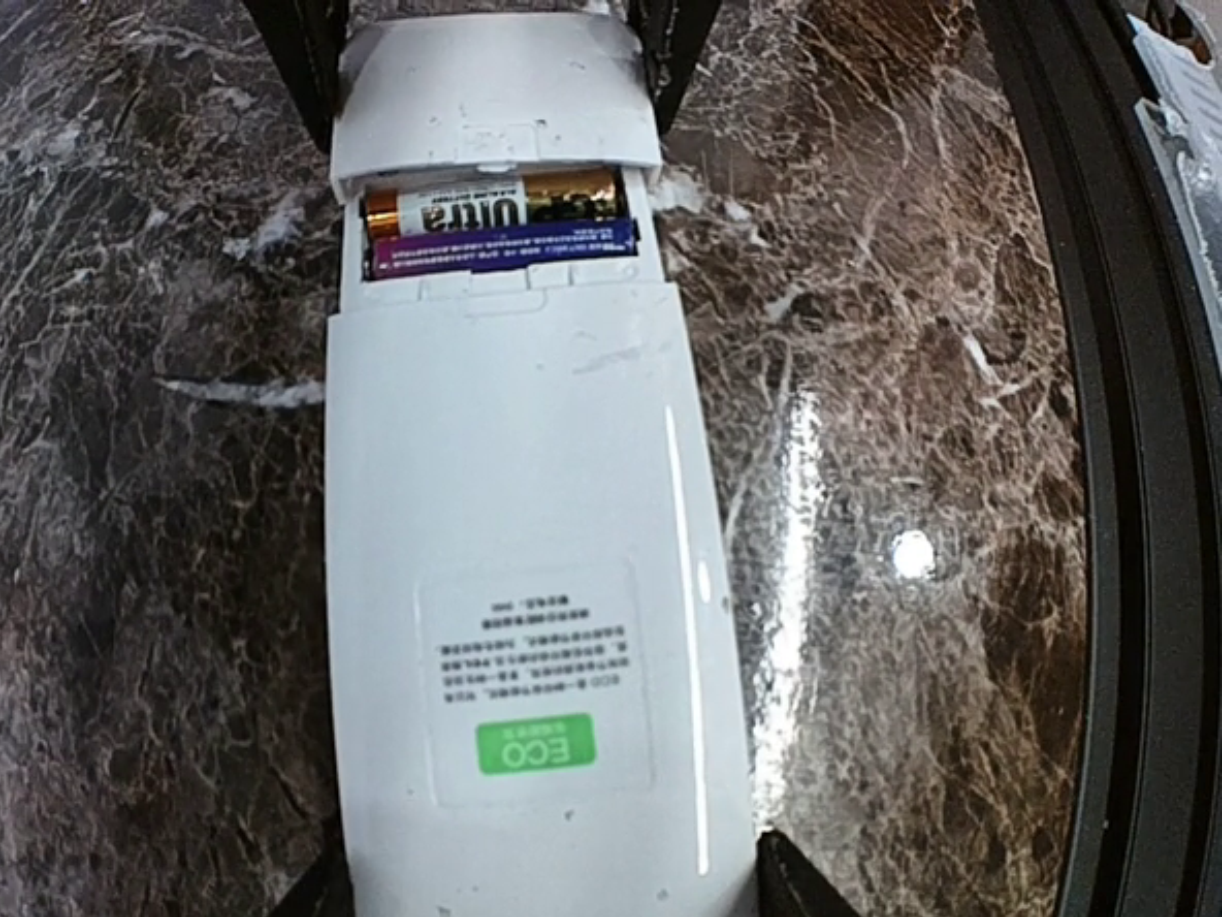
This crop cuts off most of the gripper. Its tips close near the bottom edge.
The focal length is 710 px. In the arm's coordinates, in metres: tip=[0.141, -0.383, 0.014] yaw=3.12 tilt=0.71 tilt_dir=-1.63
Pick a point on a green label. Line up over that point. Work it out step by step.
Green label: pixel (558, 742)
Spot straight below the gripper: (561, 874)
Error right in the picture ≈ 0.000 m
Error up in the picture ≈ 0.020 m
Picture right, in the arm's axes = (cos(yaw), sin(yaw)) = (cos(3.12), sin(3.12)) = (-1.000, 0.022)
Picture up, in the arm's axes = (-sin(yaw), cos(yaw)) = (-0.022, -1.000)
Move = error right · picture right + error up · picture up = 0.000 · (-1.000, 0.022) + 0.020 · (-0.022, -1.000) = (0.000, -0.020) m
Goal = tip + move = (0.141, -0.383) + (0.000, -0.020) = (0.141, -0.403) m
Length of the move = √(0.000² + (-0.020)²) = 0.02000 m
Already lined up (within 0.02 m)? 0.02000 ≥ 0.02, so no
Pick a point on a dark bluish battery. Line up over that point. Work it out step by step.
Dark bluish battery: pixel (500, 248)
Spot straight below the gripper: (561, 874)
Error right in the picture ≈ -0.009 m
Error up in the picture ≈ 0.094 m
Picture right, in the arm's axes = (cos(yaw), sin(yaw)) = (cos(3.12), sin(3.12)) = (-1.000, 0.022)
Picture up, in the arm's axes = (-sin(yaw), cos(yaw)) = (-0.022, -1.000)
Move = error right · picture right + error up · picture up = -0.009 · (-1.000, 0.022) + 0.094 · (-0.022, -1.000) = (0.007, -0.094) m
Goal = tip + move = (0.141, -0.383) + (0.007, -0.094) = (0.148, -0.477) m
Length of the move = √(0.007² + (-0.094)²) = 0.094 m
Already lined up (within 0.02 m)? 0.094 ≥ 0.02, so no
